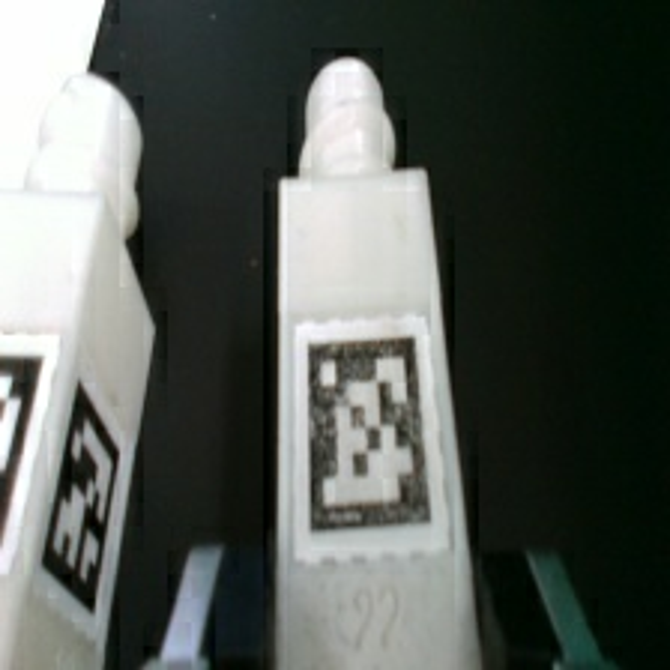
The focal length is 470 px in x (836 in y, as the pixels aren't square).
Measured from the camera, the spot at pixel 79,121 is 0.107 m away.
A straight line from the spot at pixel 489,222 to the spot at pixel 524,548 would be 0.051 m long.
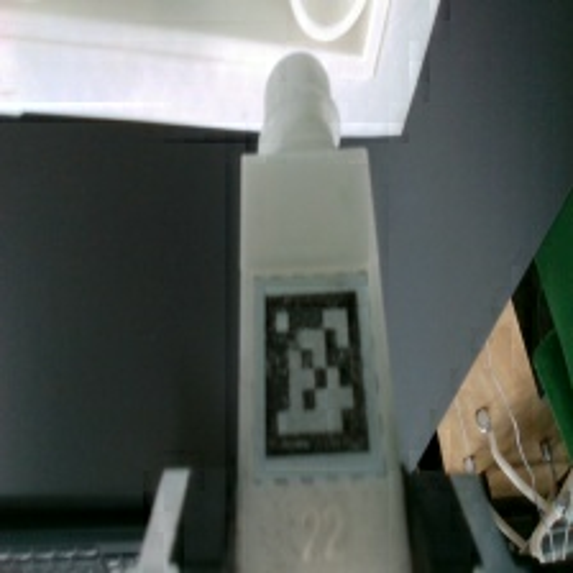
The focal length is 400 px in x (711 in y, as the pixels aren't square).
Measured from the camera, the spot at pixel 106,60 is 0.167 m away.
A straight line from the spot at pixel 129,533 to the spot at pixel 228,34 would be 0.410 m long.
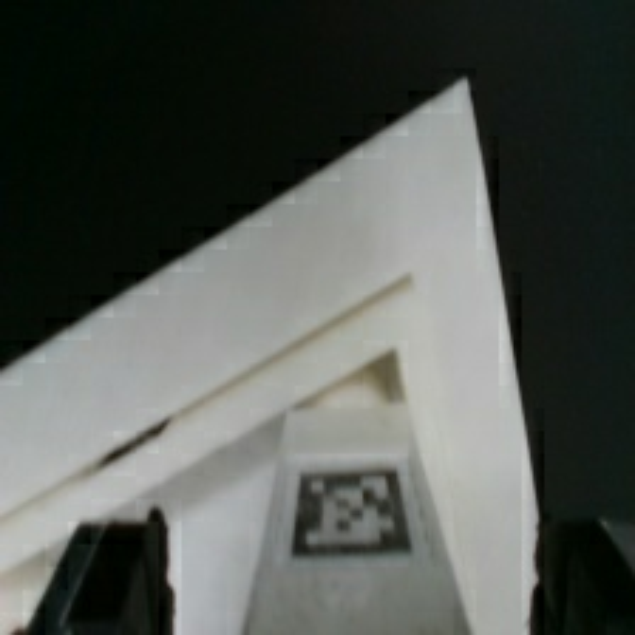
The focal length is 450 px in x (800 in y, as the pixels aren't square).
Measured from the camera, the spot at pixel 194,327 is 0.113 m away.
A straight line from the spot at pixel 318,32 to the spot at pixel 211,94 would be 0.034 m long.
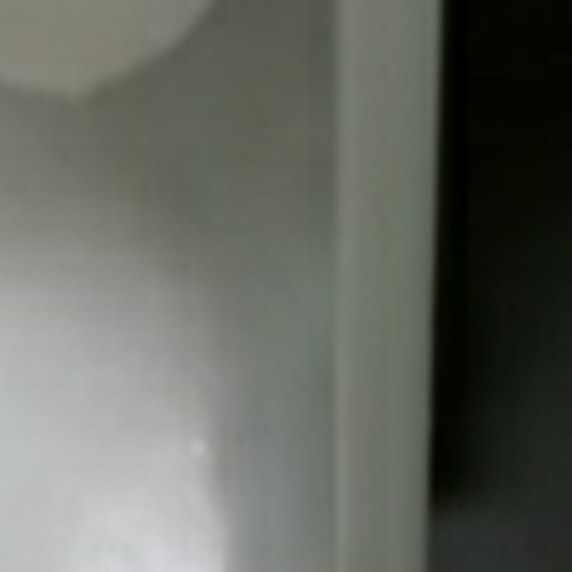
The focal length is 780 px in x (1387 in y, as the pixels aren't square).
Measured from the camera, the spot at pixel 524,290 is 0.096 m away.
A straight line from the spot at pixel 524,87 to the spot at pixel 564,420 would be 0.026 m long.
